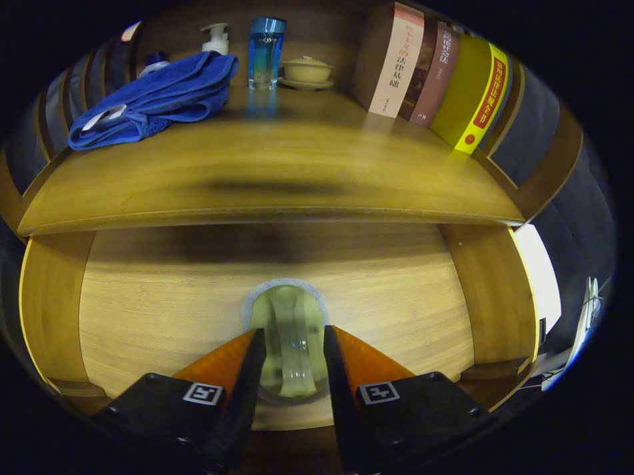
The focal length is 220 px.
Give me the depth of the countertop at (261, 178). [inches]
4.2 in

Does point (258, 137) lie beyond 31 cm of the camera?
No

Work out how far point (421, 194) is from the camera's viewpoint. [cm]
12.5 cm

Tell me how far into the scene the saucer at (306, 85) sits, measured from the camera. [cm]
24.1 cm

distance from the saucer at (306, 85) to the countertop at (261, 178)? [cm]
25.8 cm

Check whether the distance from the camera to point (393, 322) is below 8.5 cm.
No

